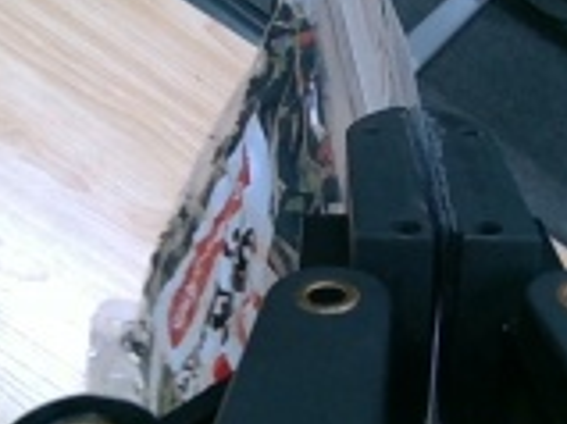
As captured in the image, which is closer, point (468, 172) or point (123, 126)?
point (468, 172)

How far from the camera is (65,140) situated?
480 millimetres

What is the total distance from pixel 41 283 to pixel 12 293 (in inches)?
0.59

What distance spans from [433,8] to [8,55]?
129.6 cm

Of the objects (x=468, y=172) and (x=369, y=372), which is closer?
(x=369, y=372)

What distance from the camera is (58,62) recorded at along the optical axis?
512mm

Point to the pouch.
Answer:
(279,137)

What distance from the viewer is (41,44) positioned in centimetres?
51.7

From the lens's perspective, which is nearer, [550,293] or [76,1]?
[550,293]

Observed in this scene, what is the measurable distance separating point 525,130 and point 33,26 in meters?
1.178

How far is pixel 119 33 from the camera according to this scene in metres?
0.541

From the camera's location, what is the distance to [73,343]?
41.3cm

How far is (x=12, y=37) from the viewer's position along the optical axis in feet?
1.689

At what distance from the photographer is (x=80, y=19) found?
1.764 ft

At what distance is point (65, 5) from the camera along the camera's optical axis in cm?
54.1

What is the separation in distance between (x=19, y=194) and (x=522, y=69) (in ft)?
4.486

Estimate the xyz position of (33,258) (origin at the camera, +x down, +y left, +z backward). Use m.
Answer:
(0.024, 0.134, -0.434)

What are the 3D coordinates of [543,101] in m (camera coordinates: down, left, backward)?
(-0.231, -0.545, -1.572)
